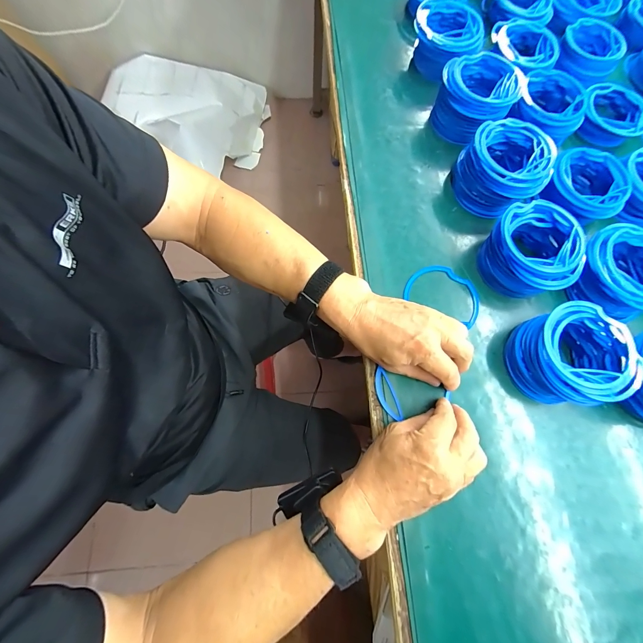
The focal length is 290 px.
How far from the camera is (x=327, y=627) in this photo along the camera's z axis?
69.6cm

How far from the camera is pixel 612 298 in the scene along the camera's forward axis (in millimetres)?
356

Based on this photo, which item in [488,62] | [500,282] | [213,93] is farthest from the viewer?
[213,93]

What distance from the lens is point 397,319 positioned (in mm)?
301

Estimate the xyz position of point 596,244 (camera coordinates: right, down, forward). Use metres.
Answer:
(0.334, -0.094, 0.358)

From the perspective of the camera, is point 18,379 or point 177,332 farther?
point 177,332

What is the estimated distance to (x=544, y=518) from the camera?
0.306 metres

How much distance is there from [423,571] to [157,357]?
0.350 m

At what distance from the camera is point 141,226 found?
27.0cm

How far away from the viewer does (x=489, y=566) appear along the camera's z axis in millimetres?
294

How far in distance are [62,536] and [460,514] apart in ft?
1.131

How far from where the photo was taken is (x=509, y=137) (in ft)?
1.287

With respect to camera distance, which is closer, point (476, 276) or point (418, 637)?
point (418, 637)

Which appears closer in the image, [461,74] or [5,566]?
[5,566]

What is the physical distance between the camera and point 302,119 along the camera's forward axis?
4.713 ft

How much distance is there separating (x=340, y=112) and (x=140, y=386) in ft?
1.521

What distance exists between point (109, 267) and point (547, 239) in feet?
1.620

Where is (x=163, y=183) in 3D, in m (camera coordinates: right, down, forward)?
(-0.144, -0.125, 0.268)

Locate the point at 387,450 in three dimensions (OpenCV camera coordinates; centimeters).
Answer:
(6.1, 12.0, 27.3)

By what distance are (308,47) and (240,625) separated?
5.565ft

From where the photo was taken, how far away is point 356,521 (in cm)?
25.4

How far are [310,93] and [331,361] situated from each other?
124.8 cm

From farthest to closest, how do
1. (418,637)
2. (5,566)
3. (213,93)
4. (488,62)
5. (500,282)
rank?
(213,93) → (488,62) → (500,282) → (418,637) → (5,566)
